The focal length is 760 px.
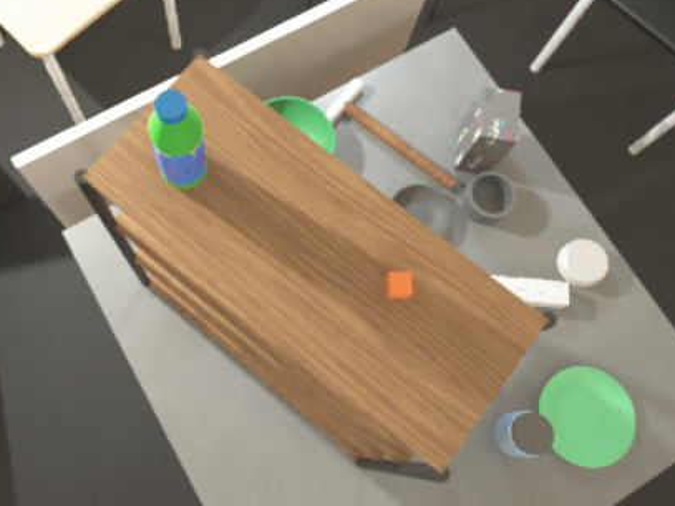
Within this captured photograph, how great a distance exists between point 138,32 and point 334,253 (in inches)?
66.46

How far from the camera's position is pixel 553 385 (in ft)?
4.55

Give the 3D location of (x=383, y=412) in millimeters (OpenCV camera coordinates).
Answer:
(46, 162, 792)

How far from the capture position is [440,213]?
4.738ft

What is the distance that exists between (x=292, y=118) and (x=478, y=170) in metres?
0.37

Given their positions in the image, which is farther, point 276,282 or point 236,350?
point 236,350

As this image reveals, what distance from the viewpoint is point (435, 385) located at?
805 millimetres

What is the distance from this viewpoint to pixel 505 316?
2.729 ft

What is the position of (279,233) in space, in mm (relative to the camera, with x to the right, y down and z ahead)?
(-64, -22, 825)

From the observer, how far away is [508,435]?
1292 millimetres

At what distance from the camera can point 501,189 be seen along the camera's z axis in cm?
147.0

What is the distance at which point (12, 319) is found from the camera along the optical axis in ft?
6.56

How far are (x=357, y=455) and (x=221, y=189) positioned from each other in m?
0.66

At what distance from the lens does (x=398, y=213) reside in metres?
0.85

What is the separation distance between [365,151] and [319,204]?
652 mm
